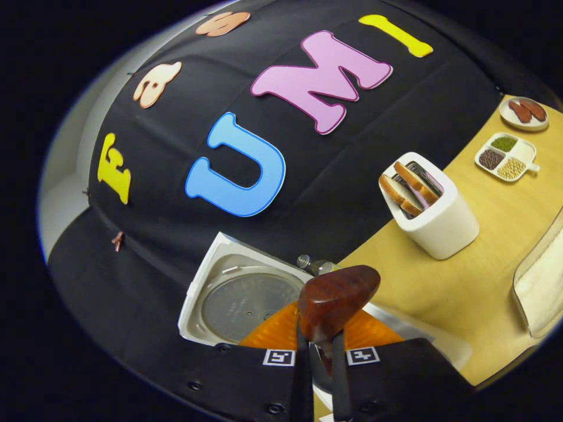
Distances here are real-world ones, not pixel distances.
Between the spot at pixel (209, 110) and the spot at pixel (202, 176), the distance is 23.5cm.
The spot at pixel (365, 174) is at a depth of 51.2cm.
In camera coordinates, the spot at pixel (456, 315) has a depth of 17.8cm.
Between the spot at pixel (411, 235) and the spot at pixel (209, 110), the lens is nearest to the spot at pixel (411, 235).
